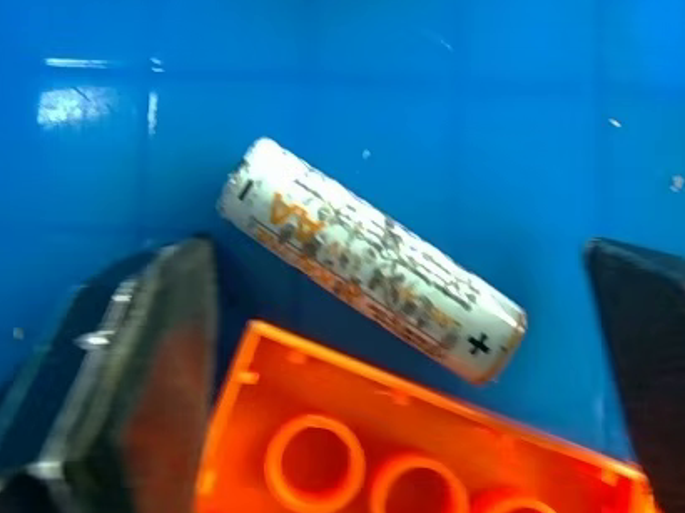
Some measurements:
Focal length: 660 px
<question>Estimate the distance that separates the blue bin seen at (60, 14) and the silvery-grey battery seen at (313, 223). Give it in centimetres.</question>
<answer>5.2</answer>
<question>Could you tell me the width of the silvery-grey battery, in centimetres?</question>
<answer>1.3</answer>
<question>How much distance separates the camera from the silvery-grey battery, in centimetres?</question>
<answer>9.2</answer>
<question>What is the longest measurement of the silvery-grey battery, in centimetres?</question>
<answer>4.6</answer>
